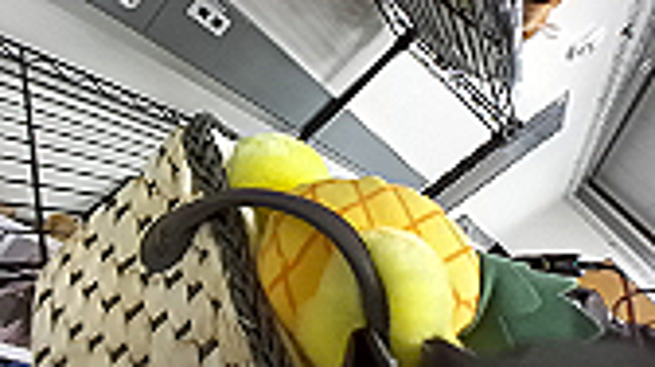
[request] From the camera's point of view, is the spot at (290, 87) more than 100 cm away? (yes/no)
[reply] no
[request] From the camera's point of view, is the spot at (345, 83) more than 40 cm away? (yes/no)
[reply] yes
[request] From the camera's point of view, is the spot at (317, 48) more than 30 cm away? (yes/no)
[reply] yes
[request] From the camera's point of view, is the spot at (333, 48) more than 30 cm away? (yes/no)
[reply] yes
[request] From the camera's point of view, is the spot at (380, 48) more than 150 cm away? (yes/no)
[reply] no
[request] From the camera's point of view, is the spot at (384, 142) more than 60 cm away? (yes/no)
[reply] yes
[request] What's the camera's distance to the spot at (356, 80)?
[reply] about 65.7 cm
